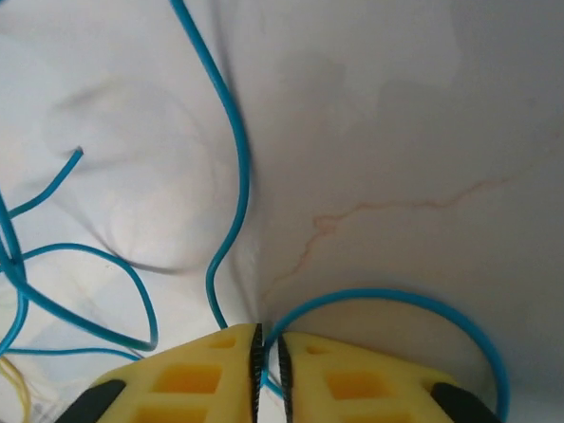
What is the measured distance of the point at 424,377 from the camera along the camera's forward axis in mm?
67

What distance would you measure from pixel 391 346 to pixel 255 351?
28 mm

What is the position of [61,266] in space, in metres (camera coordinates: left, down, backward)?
(0.080, 0.020, -0.133)

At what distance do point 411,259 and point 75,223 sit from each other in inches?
3.87

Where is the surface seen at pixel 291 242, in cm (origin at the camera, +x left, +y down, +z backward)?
(-0.2, 0.6, -7.5)

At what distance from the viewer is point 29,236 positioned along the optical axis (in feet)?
0.435

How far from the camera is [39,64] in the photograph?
0.084 meters

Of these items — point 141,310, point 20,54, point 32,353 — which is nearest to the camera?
point 20,54

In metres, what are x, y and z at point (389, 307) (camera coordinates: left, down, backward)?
(-0.021, 0.019, -0.072)

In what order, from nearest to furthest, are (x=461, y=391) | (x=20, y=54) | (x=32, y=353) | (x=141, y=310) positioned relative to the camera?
(x=461, y=391), (x=20, y=54), (x=141, y=310), (x=32, y=353)

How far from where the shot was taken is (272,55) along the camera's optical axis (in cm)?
5.8

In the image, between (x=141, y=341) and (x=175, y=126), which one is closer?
(x=175, y=126)

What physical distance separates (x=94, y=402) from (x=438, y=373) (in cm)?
5.9

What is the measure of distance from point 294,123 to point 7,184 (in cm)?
11.1

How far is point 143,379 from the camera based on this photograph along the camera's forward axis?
0.211 ft

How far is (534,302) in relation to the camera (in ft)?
0.191

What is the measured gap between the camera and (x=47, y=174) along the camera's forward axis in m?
0.106

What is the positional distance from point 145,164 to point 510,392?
0.086 metres

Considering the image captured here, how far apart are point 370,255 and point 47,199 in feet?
0.329

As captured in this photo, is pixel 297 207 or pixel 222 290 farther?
pixel 222 290

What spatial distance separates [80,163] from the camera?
96mm

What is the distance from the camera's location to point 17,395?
11.35 inches

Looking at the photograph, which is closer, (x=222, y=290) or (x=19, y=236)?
(x=222, y=290)
